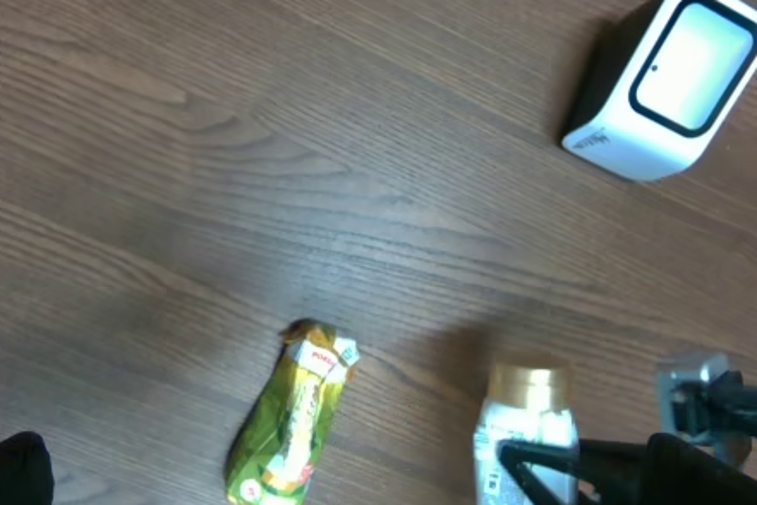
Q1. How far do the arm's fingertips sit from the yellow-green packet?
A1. 29.8 centimeters

